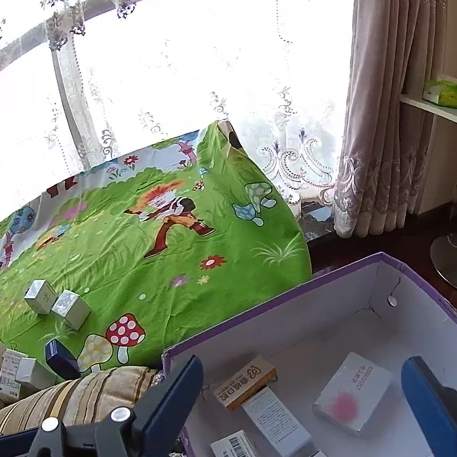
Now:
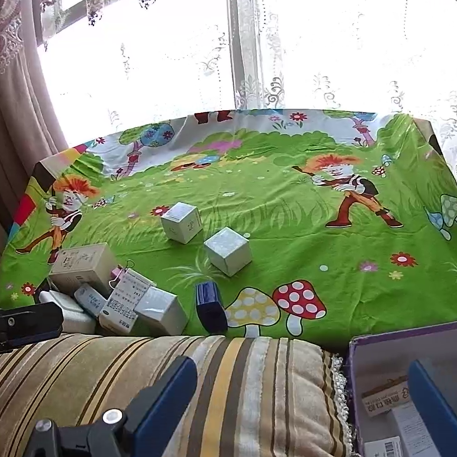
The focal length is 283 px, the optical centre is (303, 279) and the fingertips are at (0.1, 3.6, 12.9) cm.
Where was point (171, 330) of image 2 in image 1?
[42, 387]
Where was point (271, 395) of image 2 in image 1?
[83, 415]
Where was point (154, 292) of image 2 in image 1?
[24, 361]
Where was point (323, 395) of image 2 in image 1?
[131, 406]
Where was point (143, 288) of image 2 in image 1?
[18, 360]
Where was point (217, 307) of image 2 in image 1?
[62, 359]
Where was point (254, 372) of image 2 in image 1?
[73, 400]
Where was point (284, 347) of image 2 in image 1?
[105, 375]
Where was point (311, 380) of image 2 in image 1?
[121, 396]
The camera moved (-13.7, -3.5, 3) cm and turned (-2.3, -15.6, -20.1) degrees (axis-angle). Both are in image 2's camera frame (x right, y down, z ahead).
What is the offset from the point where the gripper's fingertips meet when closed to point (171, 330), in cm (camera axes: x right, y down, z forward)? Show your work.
Match in image 1: (42, 387)
Lens distortion: significant, but it mostly cancels in the depth
Corrected for the turn = (42, 387) rotated by (2.3, 15.6, 20.1) degrees = (144, 290)
Parallax in y = 290 - 330 = -40 px
Pixels from centre = 290 - 279 = 11 px
Depth = (focal length * move down - pixels from centre * move ahead) / parallax = (283 * (-3.5) - 11 * 3) / (-40) = (-990.5 - 33) / (-40) = -1023.5 / (-40) = 25.6 cm
Right of the camera ≈ -13.2 cm
Down from the camera ≈ 5.1 cm
From the fingertips = (right, down, depth) - fingertips = (-13.2, 5.1, 25.6) - (0.1, 3.6, 12.9) = (-13.3, 1.5, 12.7) cm
Between the fingers? no
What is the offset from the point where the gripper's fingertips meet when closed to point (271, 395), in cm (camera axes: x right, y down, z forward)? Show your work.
Match in image 1: (83, 415)
Lens distortion: too large to triangulate
Depth ≈ 17.8 cm
Right of the camera ≈ -2.1 cm
Down from the camera ≈ 7.8 cm
From the fingertips = (right, down, depth) - fingertips = (-2.1, 7.8, 17.8) - (0.1, 3.6, 12.9) = (-2.2, 4.2, 4.9) cm
Between the fingers? no
